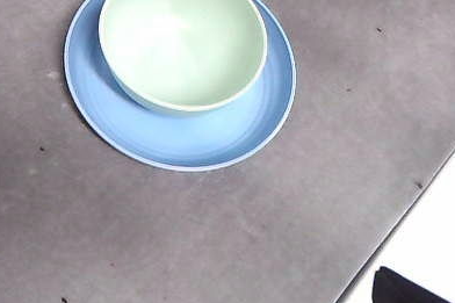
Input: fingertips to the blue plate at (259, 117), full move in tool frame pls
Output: right 6.8 centimetres, down 5.8 centimetres and forward 34.2 centimetres
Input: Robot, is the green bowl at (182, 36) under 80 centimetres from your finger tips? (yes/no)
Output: yes
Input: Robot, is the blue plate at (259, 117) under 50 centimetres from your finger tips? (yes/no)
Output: yes
